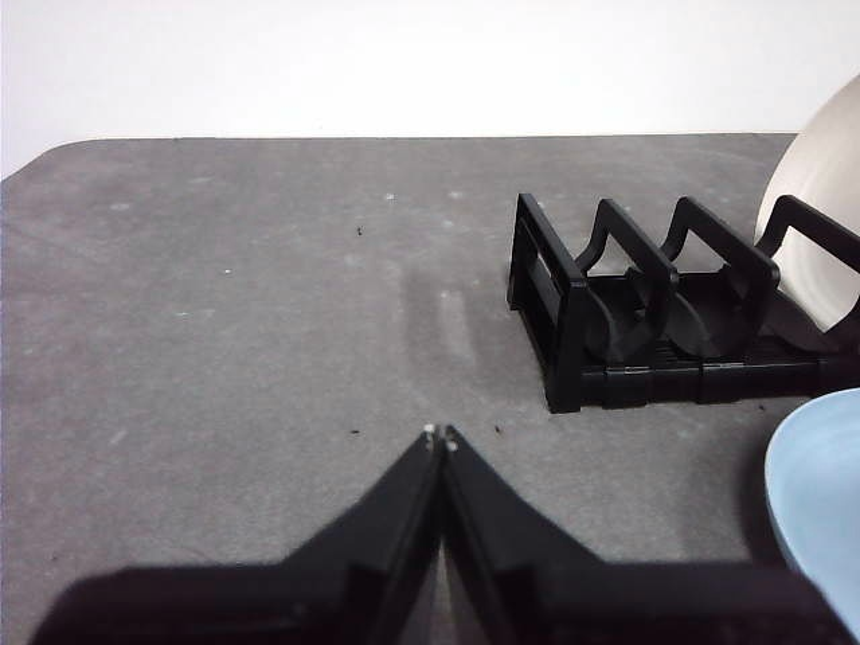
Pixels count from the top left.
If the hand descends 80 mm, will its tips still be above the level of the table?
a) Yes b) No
a
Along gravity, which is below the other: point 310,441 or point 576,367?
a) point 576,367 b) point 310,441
b
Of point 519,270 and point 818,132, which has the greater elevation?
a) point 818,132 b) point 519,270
a
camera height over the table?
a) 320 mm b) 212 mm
b
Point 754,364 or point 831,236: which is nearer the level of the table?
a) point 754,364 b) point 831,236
a
